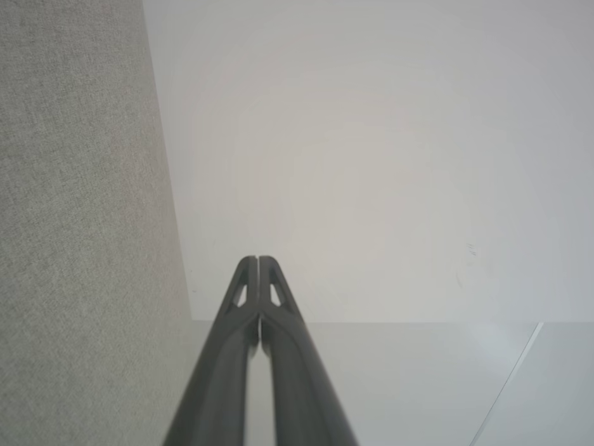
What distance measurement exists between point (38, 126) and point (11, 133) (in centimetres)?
2.0

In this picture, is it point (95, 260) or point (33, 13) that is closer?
point (33, 13)

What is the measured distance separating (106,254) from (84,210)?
4.5 centimetres

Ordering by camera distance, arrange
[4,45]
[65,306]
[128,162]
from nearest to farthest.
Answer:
[4,45] < [65,306] < [128,162]

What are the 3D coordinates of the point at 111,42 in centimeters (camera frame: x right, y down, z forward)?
(-16.0, -15.7, 24.2)

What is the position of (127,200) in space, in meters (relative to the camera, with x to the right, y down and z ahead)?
(-0.156, -0.021, 0.270)

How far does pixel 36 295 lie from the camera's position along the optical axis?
0.537 ft

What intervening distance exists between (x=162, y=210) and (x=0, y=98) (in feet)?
0.781

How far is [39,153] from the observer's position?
0.524 feet

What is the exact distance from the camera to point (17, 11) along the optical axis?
0.138 m

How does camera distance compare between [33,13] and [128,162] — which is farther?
[128,162]

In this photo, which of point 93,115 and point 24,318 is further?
point 93,115

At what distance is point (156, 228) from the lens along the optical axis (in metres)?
0.339

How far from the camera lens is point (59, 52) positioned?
17.3 cm

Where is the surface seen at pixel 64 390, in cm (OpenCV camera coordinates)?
(-15.4, 11.2, 18.9)

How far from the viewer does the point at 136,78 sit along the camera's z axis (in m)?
0.296

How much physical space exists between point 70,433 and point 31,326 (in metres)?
0.092

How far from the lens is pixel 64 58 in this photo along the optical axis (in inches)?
7.00

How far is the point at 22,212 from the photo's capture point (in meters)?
0.150

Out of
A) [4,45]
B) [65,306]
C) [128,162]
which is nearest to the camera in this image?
[4,45]

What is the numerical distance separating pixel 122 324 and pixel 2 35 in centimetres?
22.6

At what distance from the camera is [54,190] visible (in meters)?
0.173

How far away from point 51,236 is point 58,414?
0.118 metres
